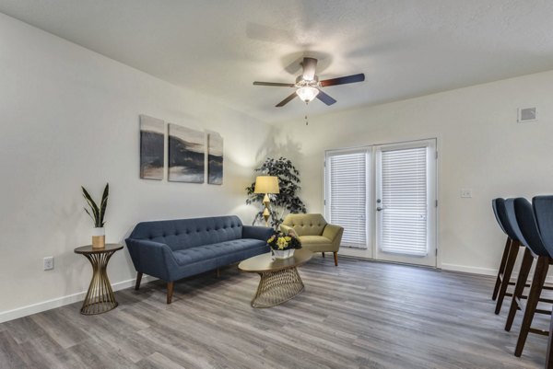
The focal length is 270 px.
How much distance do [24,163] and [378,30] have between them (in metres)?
3.66

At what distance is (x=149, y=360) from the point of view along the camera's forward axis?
6.18 ft

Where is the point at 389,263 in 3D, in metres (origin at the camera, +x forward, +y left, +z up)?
(4.50, -1.90, -1.34)

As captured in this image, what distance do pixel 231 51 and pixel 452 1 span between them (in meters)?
2.14

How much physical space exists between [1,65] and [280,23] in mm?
2606

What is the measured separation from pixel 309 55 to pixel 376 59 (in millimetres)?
818

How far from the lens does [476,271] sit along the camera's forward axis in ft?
12.8

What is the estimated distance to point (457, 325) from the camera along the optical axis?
7.72 feet

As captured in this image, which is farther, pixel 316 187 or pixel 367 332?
pixel 316 187

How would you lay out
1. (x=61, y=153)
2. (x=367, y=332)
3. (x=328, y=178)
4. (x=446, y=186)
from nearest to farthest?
1. (x=367, y=332)
2. (x=61, y=153)
3. (x=446, y=186)
4. (x=328, y=178)

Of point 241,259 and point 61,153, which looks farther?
point 241,259

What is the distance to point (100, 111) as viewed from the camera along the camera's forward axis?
10.2ft

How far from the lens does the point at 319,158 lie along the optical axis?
17.8 feet

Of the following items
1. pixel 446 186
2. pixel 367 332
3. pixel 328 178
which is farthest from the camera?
pixel 328 178

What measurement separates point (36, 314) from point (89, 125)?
199 cm

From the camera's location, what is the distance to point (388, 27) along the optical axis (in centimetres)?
256

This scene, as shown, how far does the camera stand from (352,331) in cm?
225

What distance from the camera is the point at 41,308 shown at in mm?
2631

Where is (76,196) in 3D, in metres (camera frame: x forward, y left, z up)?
(2.90, 2.18, -0.13)

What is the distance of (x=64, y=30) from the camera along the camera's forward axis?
8.83 ft

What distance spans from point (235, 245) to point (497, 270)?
3720mm

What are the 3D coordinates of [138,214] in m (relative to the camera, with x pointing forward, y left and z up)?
(3.49, 1.80, -0.40)

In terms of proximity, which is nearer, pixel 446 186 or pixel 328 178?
pixel 446 186
